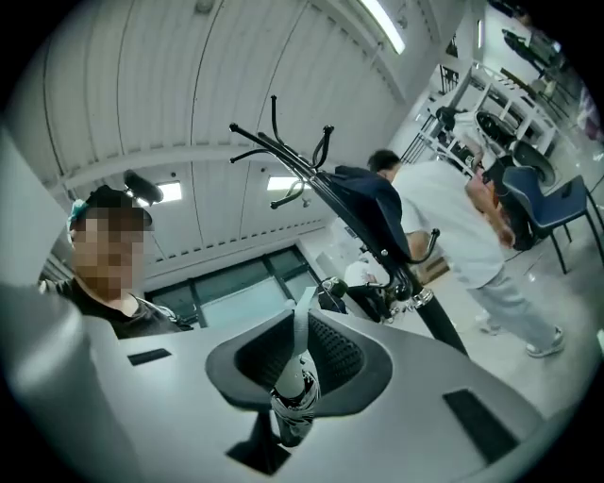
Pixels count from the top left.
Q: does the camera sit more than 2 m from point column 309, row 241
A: yes
